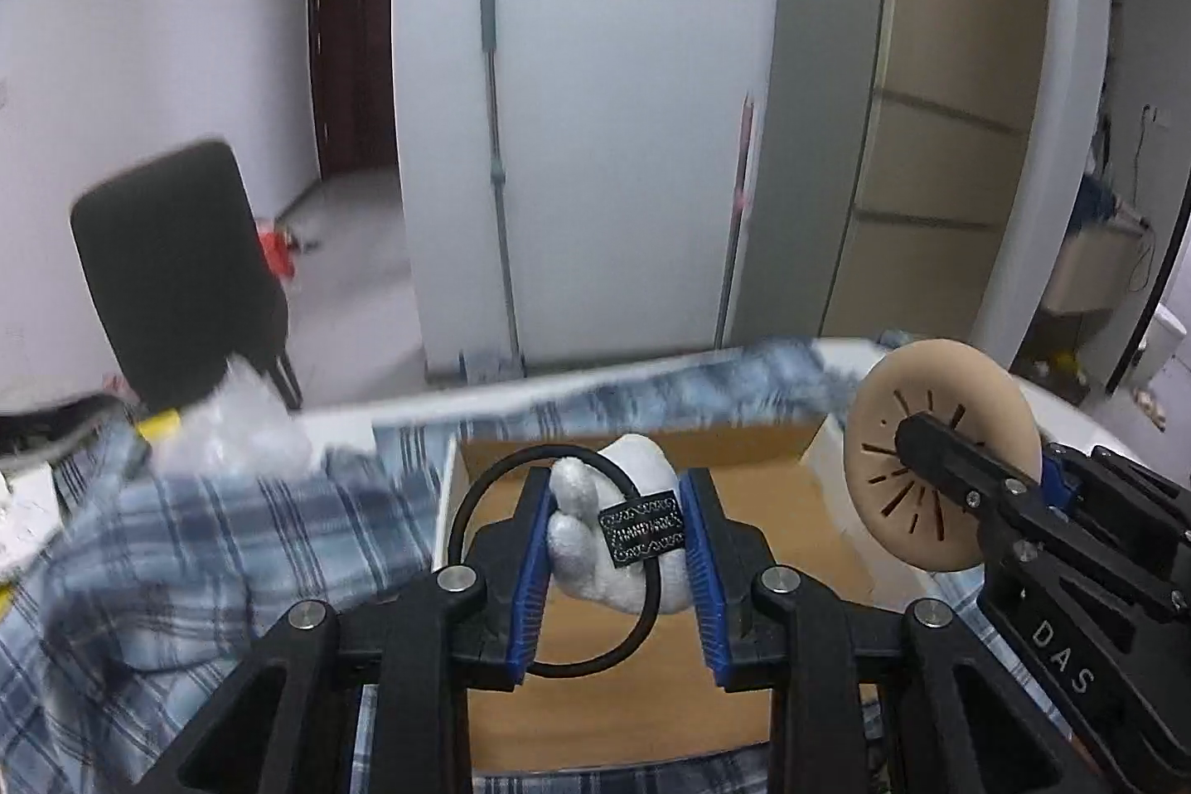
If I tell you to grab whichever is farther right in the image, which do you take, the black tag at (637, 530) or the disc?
The disc
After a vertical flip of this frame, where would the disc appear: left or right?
Right
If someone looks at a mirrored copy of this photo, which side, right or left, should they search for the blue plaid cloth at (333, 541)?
Right
